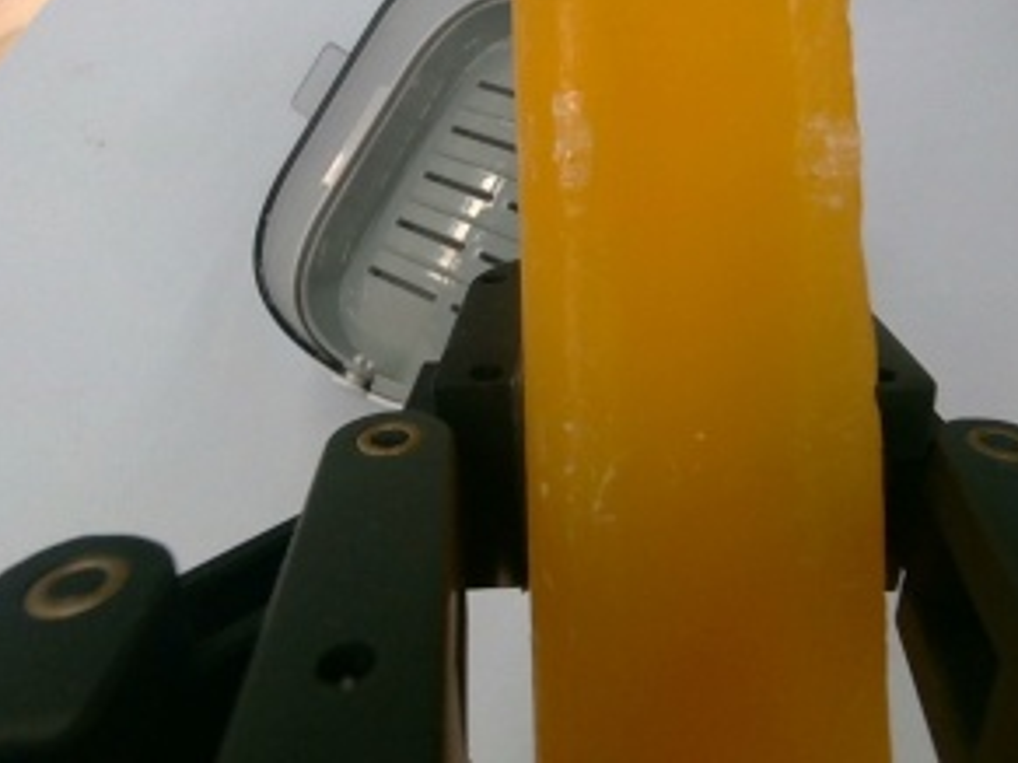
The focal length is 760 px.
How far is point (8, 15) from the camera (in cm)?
30.5
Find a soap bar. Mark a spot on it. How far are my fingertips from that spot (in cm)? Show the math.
Where the fingertips would meet: pixel (635, 310), depth ≈ 10.8 cm
Soap bar: pixel (701, 421), depth ≈ 7.4 cm
Forward = object depth - fingertip depth = 7.4 - 10.8 = -3.4 cm
Right of the fingertips ≈ 0.5 cm
Down from the fingertips ≈ 1.2 cm
Straight-line distance = √(forward² + right² + down²) = √((-3.4)² + 0.5² + 1.2²) = 3.6 cm
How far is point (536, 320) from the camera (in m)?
0.076
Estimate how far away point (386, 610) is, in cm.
5.6
